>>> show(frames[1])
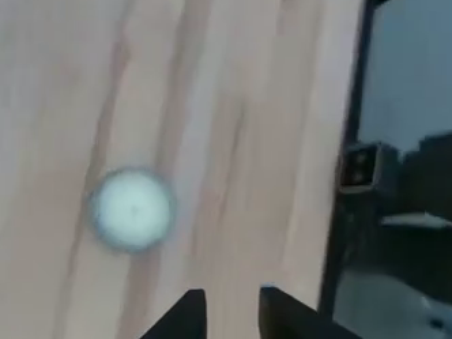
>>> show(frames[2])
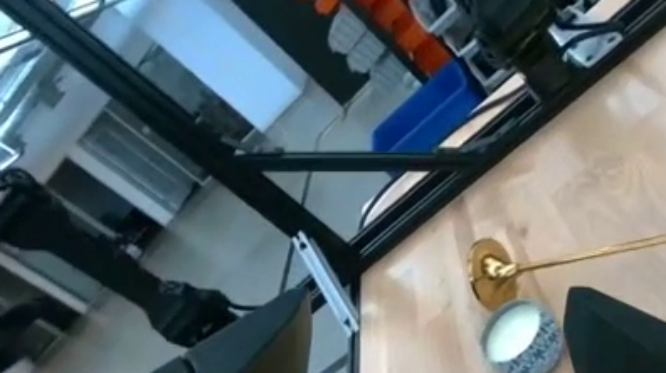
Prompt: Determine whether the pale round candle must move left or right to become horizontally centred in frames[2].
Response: Left

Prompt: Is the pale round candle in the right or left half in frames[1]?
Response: Left

